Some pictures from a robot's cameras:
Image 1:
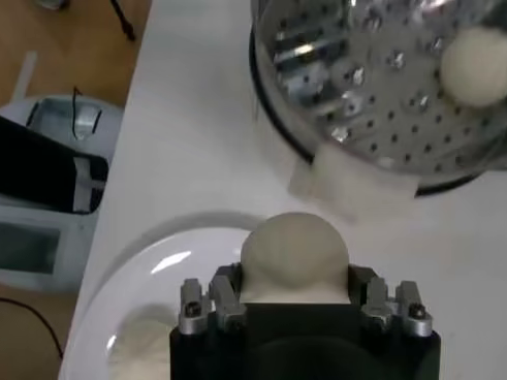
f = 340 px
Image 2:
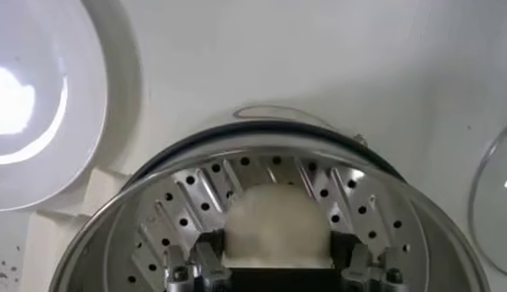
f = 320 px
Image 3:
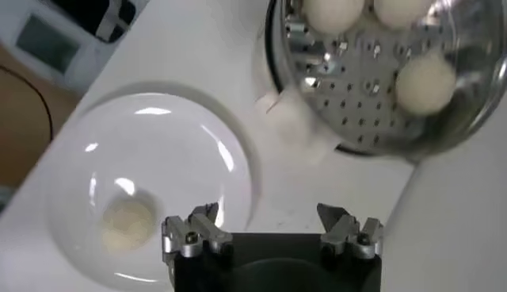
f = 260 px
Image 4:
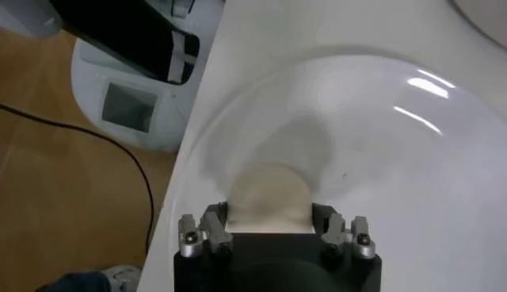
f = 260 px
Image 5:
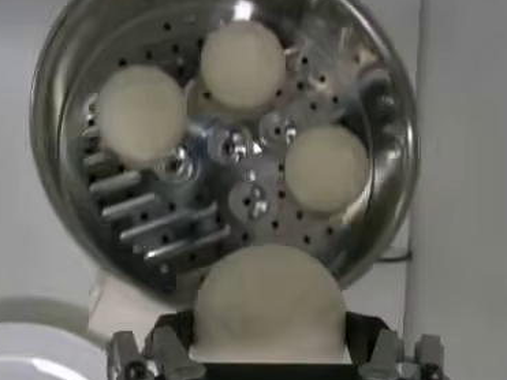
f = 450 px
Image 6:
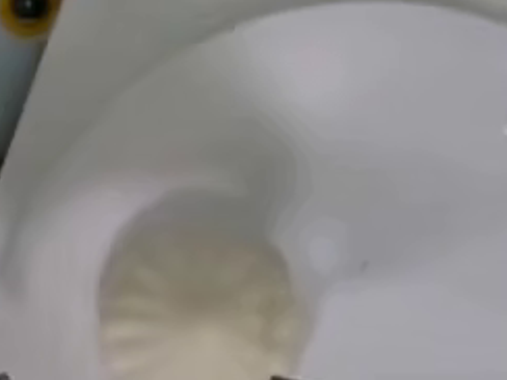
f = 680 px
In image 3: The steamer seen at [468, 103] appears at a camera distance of 0.32 meters.
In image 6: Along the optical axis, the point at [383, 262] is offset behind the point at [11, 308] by 0.05 meters.
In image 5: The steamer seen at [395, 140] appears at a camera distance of 0.37 meters.
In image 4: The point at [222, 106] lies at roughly 0.26 meters from the camera.
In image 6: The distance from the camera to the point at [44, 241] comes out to 0.27 meters.
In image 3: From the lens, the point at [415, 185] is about 0.52 meters away.
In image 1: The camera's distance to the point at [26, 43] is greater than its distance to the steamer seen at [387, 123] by 1.07 meters.
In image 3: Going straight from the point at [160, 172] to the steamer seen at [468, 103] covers 0.45 meters.
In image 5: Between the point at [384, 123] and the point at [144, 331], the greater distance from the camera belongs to the point at [384, 123].
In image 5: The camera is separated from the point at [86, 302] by 0.48 meters.
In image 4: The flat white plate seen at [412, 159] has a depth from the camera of 0.24 meters.
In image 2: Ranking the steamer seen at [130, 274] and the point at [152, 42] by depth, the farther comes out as the point at [152, 42].
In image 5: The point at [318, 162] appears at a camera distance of 0.37 meters.
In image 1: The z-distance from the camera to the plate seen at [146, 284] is 0.42 meters.
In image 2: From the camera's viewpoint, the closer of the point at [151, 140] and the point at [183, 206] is the point at [183, 206].
